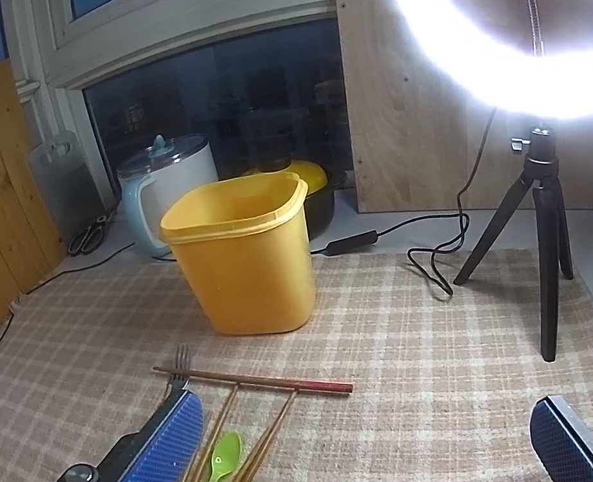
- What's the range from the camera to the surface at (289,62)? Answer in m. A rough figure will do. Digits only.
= 0.66
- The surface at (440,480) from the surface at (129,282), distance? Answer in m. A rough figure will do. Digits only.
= 0.53
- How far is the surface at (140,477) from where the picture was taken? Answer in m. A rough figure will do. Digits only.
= 0.07
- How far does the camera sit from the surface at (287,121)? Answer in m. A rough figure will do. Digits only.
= 0.72
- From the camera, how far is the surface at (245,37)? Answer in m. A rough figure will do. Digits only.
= 0.66
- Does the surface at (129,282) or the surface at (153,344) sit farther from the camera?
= surface at (129,282)
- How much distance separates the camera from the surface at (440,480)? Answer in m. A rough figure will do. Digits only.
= 0.24
